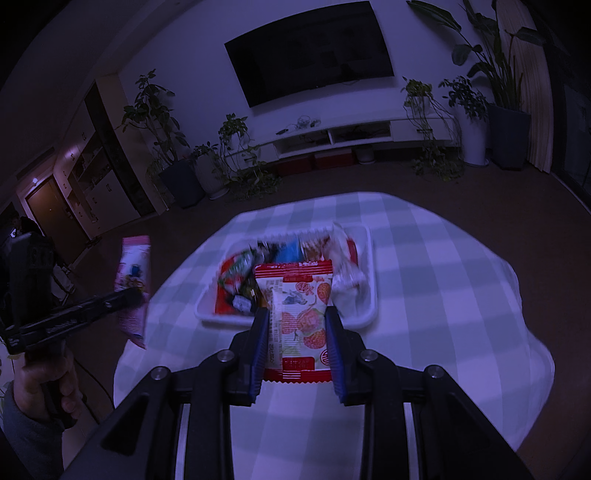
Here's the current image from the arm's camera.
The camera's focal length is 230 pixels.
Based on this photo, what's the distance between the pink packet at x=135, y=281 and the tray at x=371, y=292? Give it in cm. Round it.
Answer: 27 cm
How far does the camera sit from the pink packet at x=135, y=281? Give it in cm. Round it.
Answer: 19 cm
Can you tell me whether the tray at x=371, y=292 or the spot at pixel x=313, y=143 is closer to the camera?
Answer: the tray at x=371, y=292
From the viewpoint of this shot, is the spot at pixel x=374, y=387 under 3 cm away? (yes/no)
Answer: no
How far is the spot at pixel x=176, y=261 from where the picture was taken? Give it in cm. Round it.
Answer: 157 cm
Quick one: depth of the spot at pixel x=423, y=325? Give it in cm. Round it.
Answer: 23 cm
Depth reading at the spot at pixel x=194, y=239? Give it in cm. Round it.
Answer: 171 cm
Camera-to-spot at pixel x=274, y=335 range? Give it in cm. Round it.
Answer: 11 cm
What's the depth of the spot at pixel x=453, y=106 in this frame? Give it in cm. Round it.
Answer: 116 cm
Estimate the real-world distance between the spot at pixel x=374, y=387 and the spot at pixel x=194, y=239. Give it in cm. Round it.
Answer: 187 cm
